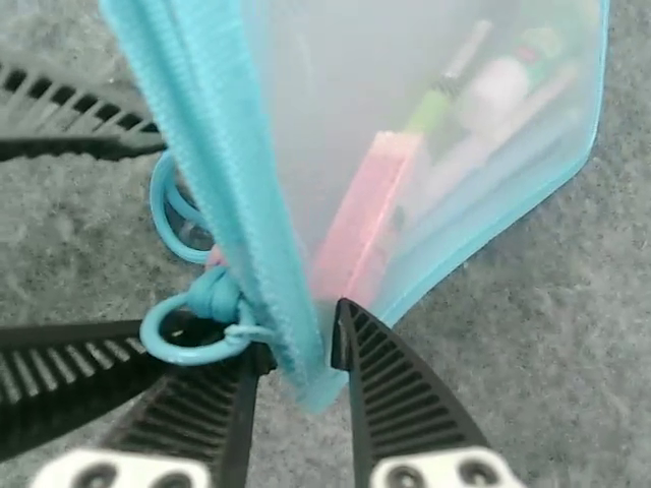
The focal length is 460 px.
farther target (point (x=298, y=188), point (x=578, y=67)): point (x=578, y=67)
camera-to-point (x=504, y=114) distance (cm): 20.7
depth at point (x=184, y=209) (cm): 19.3
